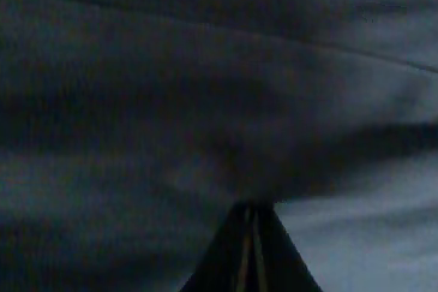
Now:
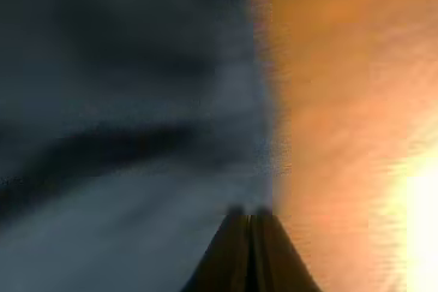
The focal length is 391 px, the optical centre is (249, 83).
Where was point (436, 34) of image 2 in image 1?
out of view
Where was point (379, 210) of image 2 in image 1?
out of view
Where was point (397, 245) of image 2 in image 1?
out of view
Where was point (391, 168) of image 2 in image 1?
out of view
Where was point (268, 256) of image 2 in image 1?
on the gripper
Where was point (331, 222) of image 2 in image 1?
out of view
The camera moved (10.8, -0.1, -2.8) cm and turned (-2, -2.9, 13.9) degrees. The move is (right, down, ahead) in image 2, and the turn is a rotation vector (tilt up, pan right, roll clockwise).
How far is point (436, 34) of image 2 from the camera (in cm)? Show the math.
In image 1: out of view, so can't triangulate
Estimated depth ≈ 11.5 cm
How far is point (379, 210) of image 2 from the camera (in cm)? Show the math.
In image 1: out of view, so can't triangulate
Estimated depth ≈ 13.2 cm
